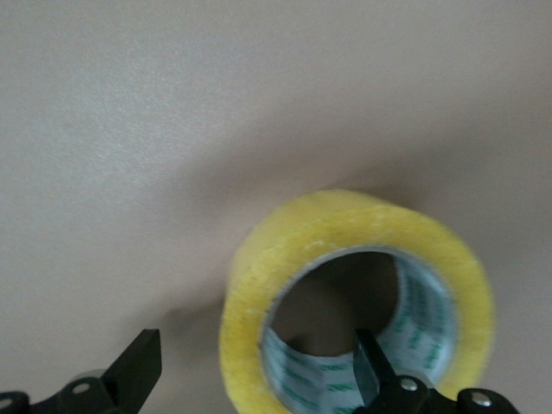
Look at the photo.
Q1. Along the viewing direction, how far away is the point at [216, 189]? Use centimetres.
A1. 15.9

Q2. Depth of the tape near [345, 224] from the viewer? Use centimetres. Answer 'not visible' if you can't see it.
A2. 11.5

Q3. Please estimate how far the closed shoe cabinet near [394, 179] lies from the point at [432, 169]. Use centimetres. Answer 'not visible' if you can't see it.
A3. not visible

